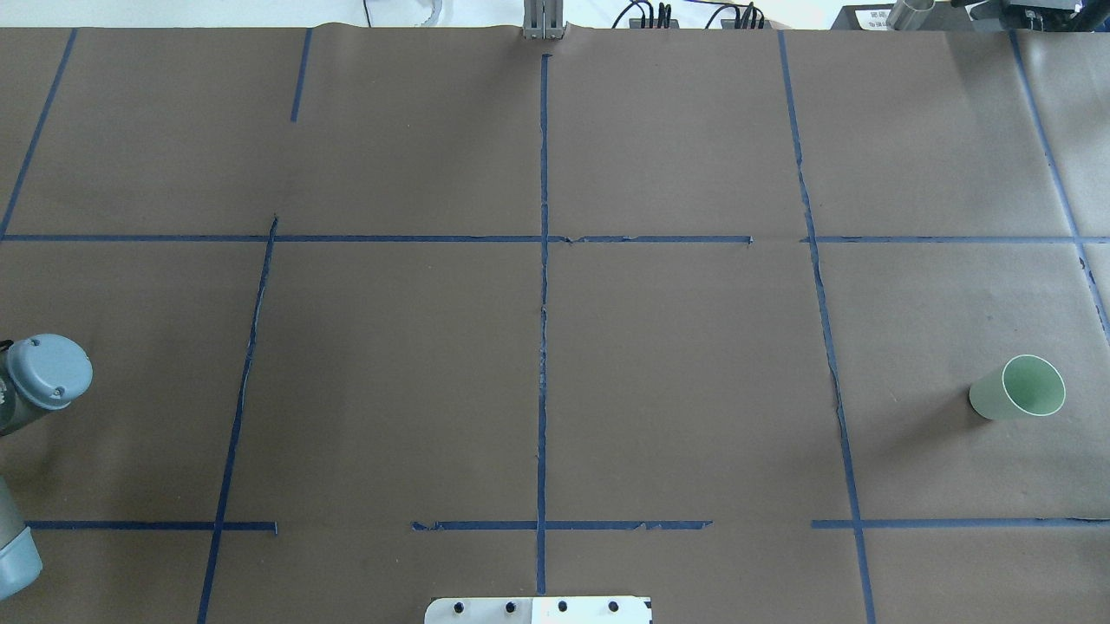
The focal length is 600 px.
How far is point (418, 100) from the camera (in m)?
0.981
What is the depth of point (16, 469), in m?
0.765
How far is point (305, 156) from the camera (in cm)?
94.1
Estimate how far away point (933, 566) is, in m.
0.744
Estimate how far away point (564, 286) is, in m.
0.869
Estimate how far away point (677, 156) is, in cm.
95.1
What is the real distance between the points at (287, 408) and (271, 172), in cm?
37.8
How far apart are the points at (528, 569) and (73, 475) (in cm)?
59.2
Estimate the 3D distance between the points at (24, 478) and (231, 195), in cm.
45.8
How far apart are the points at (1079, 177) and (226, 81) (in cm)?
137.1
